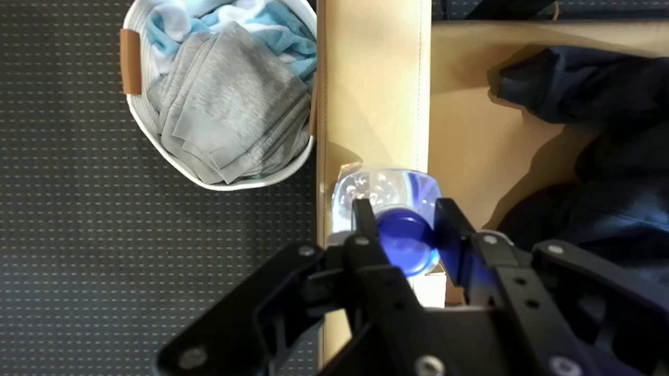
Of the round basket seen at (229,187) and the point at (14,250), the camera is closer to the round basket seen at (229,187).
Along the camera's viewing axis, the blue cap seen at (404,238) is 16.7 cm out.
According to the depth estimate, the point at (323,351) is 38.2 cm from the camera.
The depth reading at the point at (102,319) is 110.3 cm.
